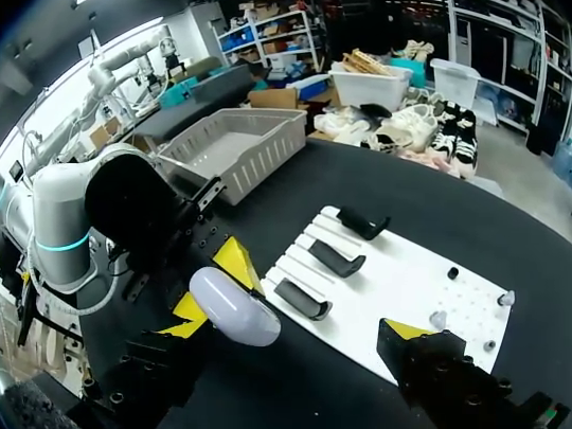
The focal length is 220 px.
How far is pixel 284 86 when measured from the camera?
9.749 ft

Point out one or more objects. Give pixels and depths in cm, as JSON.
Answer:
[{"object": "case", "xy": [234, 305], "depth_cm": 9.7}]

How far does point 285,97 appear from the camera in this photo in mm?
1388

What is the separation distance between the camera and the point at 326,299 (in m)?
0.233

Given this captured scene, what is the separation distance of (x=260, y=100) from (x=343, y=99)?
661 mm

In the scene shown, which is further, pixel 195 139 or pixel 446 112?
pixel 446 112

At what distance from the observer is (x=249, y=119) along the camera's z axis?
558mm

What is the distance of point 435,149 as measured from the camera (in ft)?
2.183

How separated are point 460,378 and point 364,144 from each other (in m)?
0.782

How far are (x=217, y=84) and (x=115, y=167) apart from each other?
4.221 feet

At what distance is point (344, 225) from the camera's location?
29.1cm

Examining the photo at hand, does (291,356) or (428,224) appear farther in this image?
(428,224)

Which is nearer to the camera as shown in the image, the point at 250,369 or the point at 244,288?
the point at 244,288

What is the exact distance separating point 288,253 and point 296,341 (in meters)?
0.114

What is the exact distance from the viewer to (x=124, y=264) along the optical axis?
0.382m

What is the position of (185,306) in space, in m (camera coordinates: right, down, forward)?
(-0.064, 0.056, 0.122)

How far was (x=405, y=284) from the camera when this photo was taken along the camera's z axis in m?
0.216

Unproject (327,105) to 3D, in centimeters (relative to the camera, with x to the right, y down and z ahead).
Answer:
(36.0, -99.2, 182.1)
